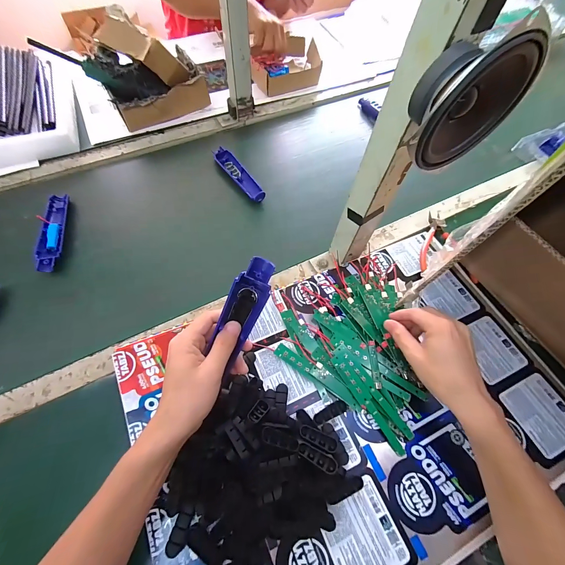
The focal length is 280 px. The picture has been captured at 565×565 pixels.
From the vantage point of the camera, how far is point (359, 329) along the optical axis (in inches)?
16.03

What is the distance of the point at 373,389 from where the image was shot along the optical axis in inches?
14.84

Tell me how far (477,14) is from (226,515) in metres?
0.50

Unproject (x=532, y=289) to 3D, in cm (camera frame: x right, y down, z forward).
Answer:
(33.3, 0.8, 37.6)

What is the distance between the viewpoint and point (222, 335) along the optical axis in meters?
0.30

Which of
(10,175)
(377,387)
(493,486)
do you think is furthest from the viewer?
(10,175)

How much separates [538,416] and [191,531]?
45.5 cm

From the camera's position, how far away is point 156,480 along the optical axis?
271 mm

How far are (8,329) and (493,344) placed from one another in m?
0.77

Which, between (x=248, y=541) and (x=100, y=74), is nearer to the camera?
(x=248, y=541)

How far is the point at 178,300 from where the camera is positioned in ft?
2.20

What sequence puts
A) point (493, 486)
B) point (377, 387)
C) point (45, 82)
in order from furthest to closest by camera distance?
1. point (45, 82)
2. point (377, 387)
3. point (493, 486)

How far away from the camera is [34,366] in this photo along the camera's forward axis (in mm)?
529

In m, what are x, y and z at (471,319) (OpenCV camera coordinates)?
(0.302, 0.059, 0.451)

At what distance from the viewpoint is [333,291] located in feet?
1.49

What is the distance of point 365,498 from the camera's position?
33.5 centimetres

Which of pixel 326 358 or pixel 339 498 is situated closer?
pixel 339 498

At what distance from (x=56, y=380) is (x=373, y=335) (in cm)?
44.7

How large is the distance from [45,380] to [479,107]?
577 mm

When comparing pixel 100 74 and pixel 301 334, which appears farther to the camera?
pixel 100 74

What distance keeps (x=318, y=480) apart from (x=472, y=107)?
0.39 meters

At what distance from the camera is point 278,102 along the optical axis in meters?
0.70

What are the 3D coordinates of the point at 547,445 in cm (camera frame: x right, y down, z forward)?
(33.6, 20.6, 36.4)
